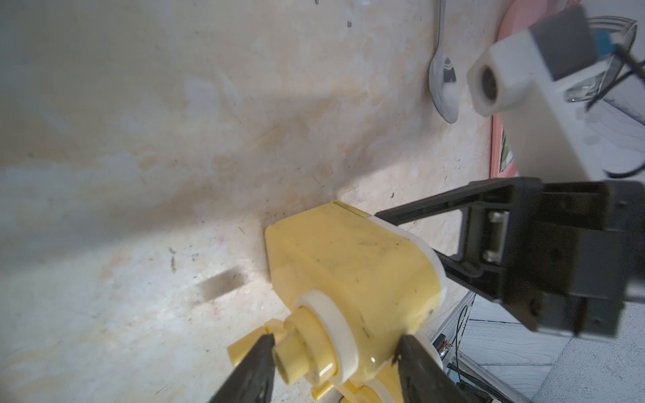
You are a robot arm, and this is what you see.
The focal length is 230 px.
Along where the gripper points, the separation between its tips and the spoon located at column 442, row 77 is 14.8 cm.
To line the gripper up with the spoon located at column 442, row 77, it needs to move 9.5 cm right.
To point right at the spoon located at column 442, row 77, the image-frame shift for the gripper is up.
